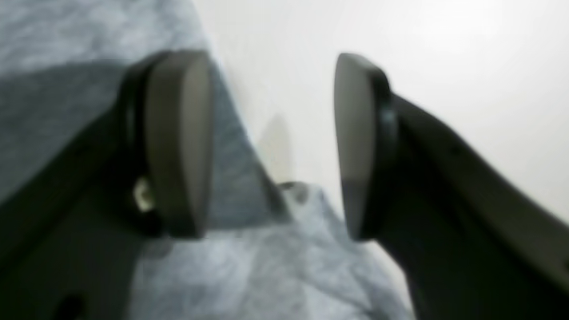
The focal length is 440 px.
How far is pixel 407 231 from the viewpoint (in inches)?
3.48

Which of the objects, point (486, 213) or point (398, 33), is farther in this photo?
point (398, 33)

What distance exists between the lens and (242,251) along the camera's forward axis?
15.3 cm

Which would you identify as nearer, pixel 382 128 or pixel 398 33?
pixel 382 128

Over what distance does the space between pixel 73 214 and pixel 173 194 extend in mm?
22

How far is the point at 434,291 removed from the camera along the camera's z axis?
0.08 meters

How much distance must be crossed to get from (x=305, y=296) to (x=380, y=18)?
10.2 centimetres

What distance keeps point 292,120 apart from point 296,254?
0.156 ft

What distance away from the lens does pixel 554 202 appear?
7.17 inches

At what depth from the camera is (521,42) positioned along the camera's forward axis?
0.17m

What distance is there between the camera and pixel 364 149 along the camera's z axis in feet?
0.30

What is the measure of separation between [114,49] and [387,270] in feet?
0.41

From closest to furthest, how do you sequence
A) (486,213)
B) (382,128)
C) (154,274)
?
(486,213), (382,128), (154,274)

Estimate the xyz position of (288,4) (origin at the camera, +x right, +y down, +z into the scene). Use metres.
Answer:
(0.001, -0.052, 0.142)

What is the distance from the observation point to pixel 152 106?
0.272ft

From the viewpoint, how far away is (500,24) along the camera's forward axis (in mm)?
161

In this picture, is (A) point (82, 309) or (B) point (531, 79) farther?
(B) point (531, 79)

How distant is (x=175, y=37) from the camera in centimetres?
13.6

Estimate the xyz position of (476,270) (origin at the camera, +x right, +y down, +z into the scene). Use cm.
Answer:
(2.8, 1.6, 6.7)

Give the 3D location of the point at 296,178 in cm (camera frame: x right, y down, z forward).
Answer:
(0.4, 0.6, 15.3)

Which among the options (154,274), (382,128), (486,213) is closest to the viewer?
(486,213)

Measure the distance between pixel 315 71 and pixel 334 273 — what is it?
2.87 inches

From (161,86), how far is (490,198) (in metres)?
0.06
